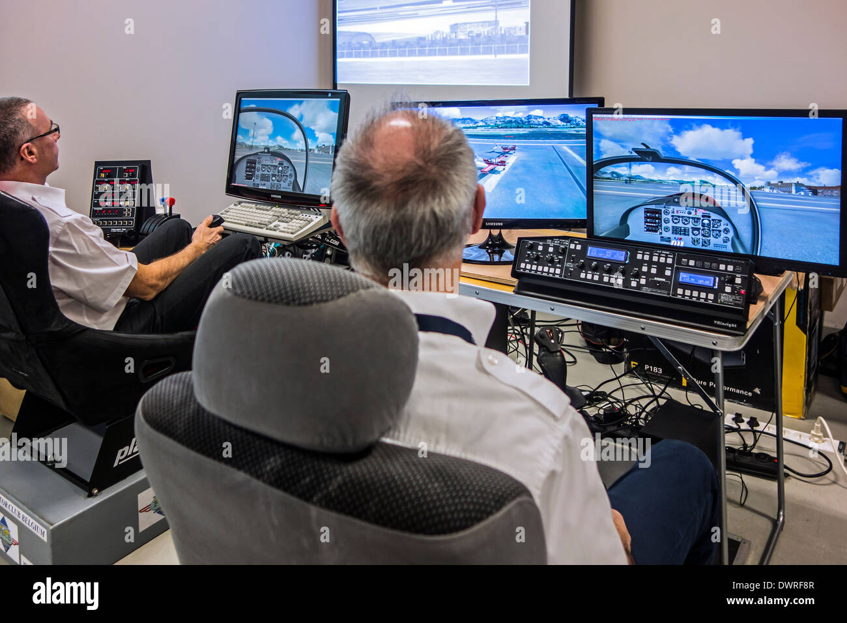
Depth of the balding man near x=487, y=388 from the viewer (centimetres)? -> roughly 128.1 centimetres
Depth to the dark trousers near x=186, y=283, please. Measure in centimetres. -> roughly 244.9 centimetres
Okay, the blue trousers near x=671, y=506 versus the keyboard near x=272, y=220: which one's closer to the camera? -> the blue trousers
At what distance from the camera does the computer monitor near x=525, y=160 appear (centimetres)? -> roughly 244.3 centimetres
